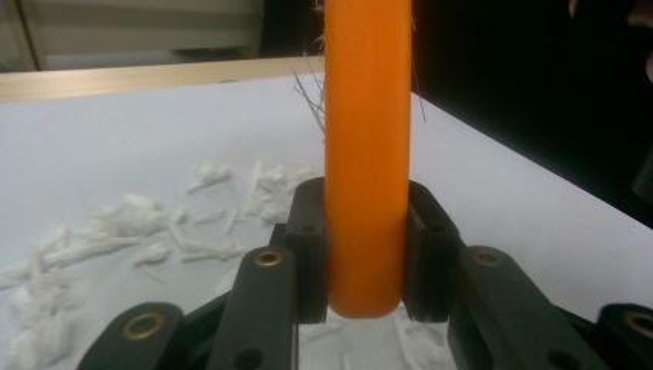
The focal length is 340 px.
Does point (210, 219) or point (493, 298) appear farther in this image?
point (210, 219)

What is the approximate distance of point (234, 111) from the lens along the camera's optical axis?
35.5 centimetres

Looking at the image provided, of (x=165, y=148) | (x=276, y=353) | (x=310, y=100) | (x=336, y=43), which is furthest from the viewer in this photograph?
(x=310, y=100)

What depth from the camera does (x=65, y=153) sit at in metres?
0.250

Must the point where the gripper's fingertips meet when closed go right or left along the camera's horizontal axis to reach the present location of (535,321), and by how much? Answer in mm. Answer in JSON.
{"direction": "right", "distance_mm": 25}

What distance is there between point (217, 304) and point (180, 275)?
14.7 cm

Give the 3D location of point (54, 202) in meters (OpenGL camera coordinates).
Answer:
(-0.176, -0.011, -0.215)

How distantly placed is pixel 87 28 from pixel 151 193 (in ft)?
4.236

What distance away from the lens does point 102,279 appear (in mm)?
185

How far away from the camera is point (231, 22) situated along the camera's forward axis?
1.471 m

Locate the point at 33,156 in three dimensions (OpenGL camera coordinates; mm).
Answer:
(-212, 21, -239)

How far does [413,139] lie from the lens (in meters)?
0.408

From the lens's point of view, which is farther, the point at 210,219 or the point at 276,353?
the point at 210,219

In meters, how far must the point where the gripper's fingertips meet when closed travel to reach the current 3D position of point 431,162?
0.287

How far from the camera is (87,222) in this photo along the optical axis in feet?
0.687

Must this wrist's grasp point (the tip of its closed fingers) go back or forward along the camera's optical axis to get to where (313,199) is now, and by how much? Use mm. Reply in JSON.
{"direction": "back", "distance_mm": 19}

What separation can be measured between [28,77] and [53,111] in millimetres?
108

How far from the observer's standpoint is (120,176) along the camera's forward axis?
9.69 inches

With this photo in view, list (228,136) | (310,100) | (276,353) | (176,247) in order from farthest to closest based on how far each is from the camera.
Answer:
(310,100)
(228,136)
(176,247)
(276,353)

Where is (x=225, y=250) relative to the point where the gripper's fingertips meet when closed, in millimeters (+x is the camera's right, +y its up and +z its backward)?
(-76, -35, -106)

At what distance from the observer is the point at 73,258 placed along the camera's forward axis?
190 mm

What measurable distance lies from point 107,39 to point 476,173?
1.388 metres

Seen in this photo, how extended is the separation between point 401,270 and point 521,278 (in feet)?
0.097

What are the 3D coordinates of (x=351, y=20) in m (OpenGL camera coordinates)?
(0.006, 0.038, -0.078)

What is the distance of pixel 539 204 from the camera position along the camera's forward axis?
1.199 ft

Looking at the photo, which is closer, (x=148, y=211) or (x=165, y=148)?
(x=148, y=211)

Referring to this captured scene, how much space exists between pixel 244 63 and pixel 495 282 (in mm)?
518
